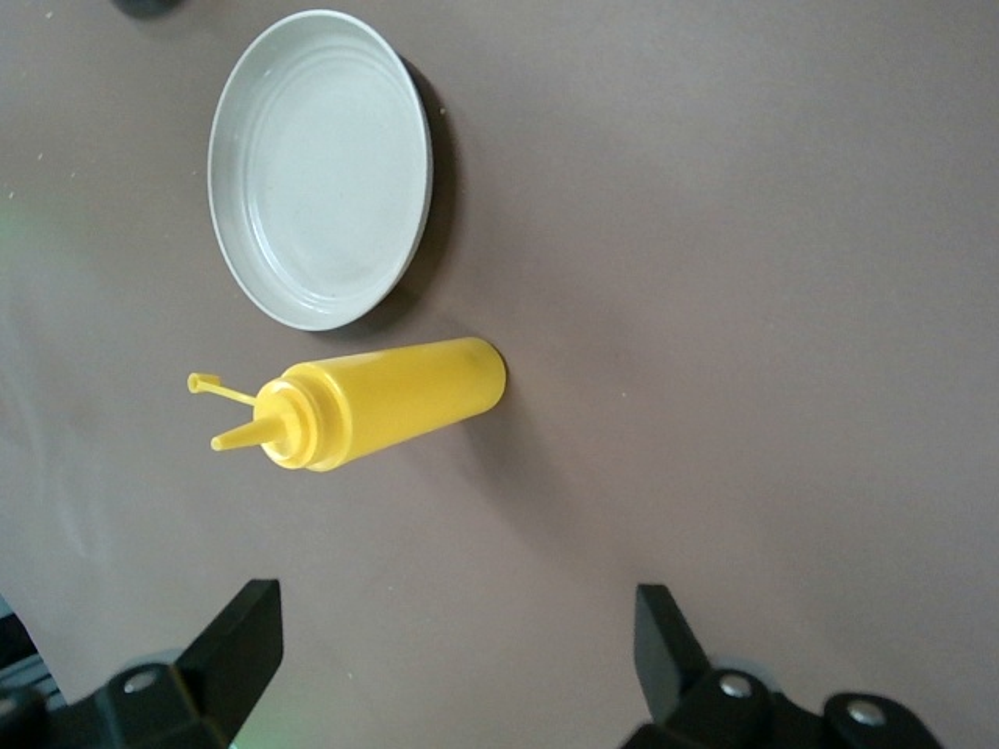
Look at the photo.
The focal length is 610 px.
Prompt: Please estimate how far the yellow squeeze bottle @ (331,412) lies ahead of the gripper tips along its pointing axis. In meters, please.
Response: 0.093 m

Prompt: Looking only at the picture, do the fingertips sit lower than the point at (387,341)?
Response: yes

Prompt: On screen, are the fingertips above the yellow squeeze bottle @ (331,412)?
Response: no

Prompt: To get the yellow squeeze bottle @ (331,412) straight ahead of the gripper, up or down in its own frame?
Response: up

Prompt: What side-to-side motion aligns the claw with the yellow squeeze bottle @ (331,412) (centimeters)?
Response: 6.0 cm left

